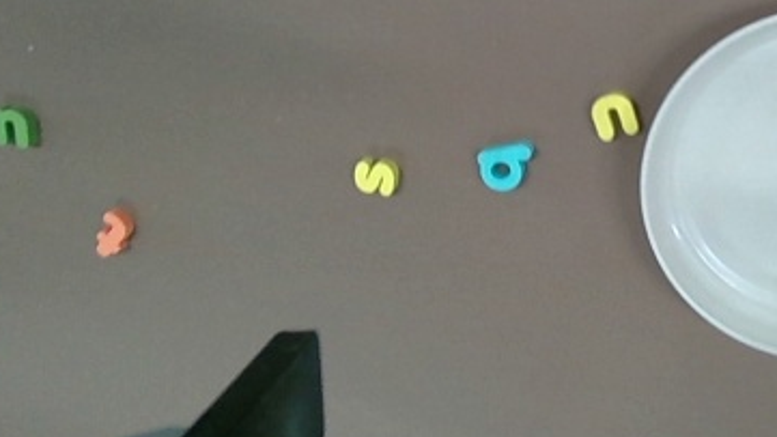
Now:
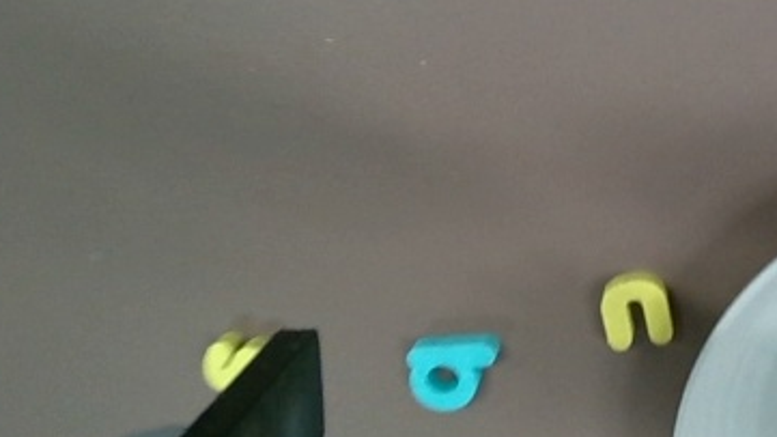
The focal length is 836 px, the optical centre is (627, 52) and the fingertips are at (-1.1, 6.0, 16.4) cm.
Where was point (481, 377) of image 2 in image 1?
[524, 167]
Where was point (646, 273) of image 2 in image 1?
[617, 90]
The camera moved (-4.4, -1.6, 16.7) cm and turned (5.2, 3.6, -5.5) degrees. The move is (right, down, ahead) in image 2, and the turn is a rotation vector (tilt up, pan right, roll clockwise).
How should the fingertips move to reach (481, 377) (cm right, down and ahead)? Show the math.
Same point in image 1: (524, 167)
Lens distortion: small
With the camera's turn undone = (524, 167) rotated by (-5.2, -3.6, 5.5) degrees = (453, 234)
Shift in y = 234 - 377 = -143 px
Pixels from centre = 234 - 52 = 182 px
Depth = (focal length × move down - pixels from centre × move ahead) / shift = (836 × (-1.6) - 182 × 16.7) / (-143) = (-1337.6 - 3039.4) / (-143) = -4377 / (-143) = 30.6 cm
Right of the camera = (x - centre x) × depth / focal length = (481 - 627) × 30.6 / 836 = -5.3 cm
Down from the camera = (y - centre y) × depth / focal length = (377 - 52) × 30.6 / 836 = 11.9 cm
From the fingertips = (right, down, depth) - fingertips = (-5.3, 11.9, 30.6) - (-1.1, 6.0, 16.4) = (-4.2, 5.9, 14.2) cm
Would the fingertips close on that exact spot? no
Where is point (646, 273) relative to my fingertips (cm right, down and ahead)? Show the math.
Same point in image 1: (617, 90)
Lens distortion: small
With the camera's turn undone = (617, 90) rotated by (-5.2, -3.6, 5.5) degrees = (557, 163)
Shift in y = 163 - 273 = -110 px
Pixels from centre = 163 - 52 = 111 px
Depth = (focal length × move down - pixels from centre × move ahead) / shift = (836 × (-1.6) - 111 × 16.7) / (-110) = (-1337.6 - 1853.7) / (-110) = -3191.3 / (-110) = 29.0 cm
Right of the camera = (x - centre x) × depth / focal length = (646 - 627) × 29.0 / 836 = 0.7 cm
Down from the camera = (y - centre y) × depth / focal length = (273 - 52) × 29.0 / 836 = 7.7 cm
From the fingertips = (right, down, depth) - fingertips = (0.7, 7.7, 29.0) - (-1.1, 6.0, 16.4) = (1.8, 1.7, 12.6) cm
Would the fingertips close on that exact spot? no
